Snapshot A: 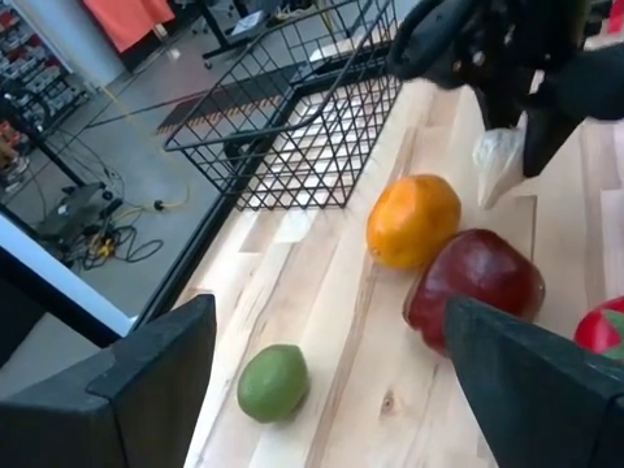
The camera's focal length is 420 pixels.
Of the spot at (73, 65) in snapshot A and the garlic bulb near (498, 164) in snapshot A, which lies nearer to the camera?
the garlic bulb near (498, 164) in snapshot A
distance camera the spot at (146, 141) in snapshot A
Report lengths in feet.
about 12.0 feet
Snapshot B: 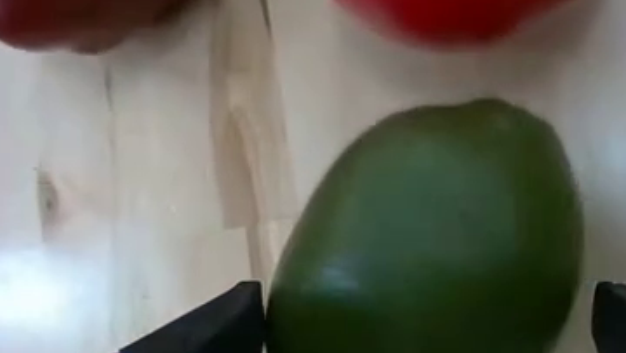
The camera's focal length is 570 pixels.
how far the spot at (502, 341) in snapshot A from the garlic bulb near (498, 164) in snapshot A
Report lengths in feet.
about 0.8 feet
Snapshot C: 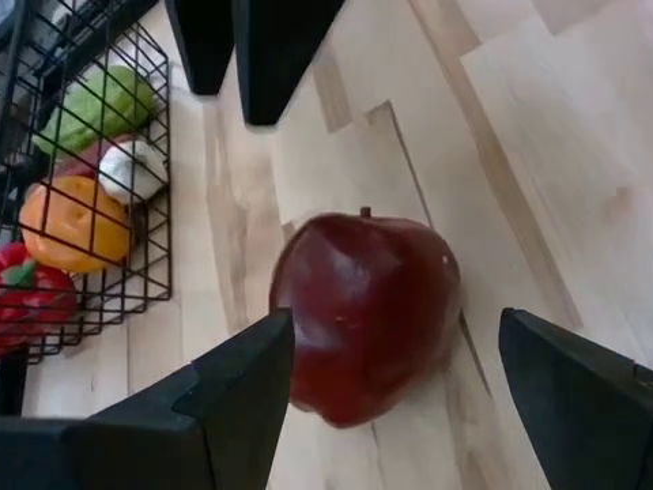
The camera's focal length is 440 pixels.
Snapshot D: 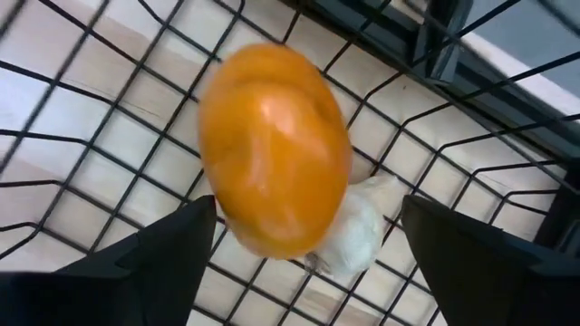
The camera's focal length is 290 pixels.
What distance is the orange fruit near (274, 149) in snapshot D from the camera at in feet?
about 0.3 feet
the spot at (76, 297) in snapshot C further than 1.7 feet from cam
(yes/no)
no
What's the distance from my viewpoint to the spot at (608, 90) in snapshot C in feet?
about 0.6 feet
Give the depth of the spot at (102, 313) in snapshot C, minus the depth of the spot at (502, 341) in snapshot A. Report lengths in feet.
0.9 feet
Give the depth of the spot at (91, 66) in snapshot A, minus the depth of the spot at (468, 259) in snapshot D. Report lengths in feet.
17.7 feet
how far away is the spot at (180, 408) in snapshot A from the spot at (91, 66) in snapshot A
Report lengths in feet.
about 21.5 feet
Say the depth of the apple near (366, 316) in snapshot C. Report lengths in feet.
about 0.5 feet
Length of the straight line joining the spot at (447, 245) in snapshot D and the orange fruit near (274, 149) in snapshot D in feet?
about 0.2 feet
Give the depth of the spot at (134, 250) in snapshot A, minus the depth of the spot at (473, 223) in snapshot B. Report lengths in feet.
7.7 feet
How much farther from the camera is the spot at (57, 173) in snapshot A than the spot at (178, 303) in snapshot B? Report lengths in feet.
11.7 feet
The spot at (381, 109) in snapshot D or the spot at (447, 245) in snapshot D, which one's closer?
the spot at (447, 245) in snapshot D
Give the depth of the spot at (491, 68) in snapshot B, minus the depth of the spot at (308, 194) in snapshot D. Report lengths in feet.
0.1 feet
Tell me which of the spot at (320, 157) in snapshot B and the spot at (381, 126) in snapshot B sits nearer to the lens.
the spot at (381, 126) in snapshot B
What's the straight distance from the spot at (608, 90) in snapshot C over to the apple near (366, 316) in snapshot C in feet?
about 0.5 feet
